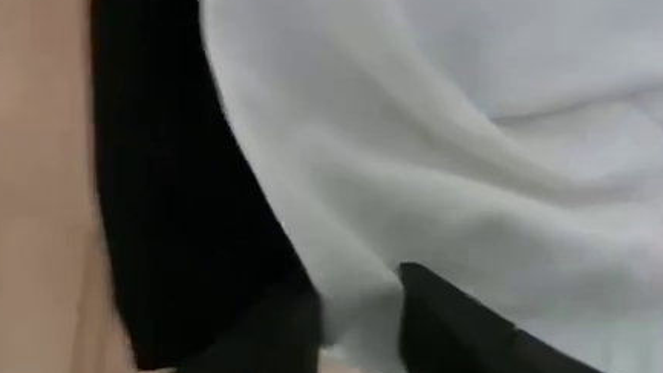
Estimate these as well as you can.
The image puts the spot at pixel column 290, row 294 at a depth of 8.6 cm.
The distance from the camera to the spot at pixel column 167, row 118 is 11.6 cm.
The spot at pixel column 587, row 78 sits 11.1 cm from the camera.
The actual distance between the spot at pixel column 453, row 225 and the spot at pixel column 587, row 78 is close to 4.5 cm.
